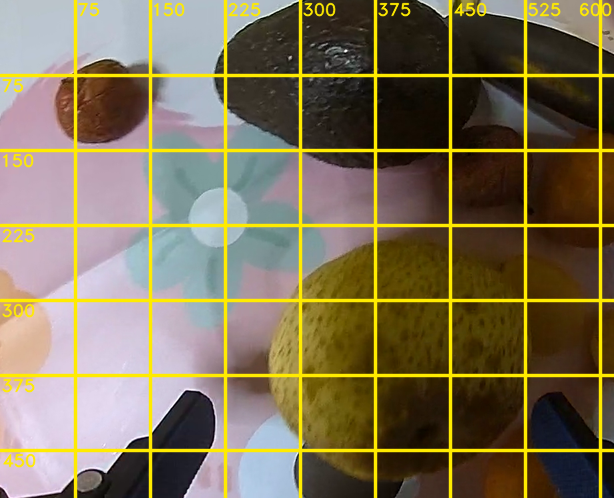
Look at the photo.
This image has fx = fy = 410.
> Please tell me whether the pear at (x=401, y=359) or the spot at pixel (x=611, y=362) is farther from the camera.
The spot at pixel (x=611, y=362)
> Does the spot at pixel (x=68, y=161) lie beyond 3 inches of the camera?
Yes
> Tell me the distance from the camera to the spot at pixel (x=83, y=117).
5.0 inches
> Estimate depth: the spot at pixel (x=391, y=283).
3.5 inches
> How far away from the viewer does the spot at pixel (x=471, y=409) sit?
3.2 inches
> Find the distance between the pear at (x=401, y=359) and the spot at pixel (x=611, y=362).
4.0 inches
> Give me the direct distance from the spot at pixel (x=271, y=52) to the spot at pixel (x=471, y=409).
4.1 inches
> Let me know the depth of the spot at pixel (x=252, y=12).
5.9 inches
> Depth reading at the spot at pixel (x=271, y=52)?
4.1 inches
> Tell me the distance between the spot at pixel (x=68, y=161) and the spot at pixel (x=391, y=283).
5.5 inches
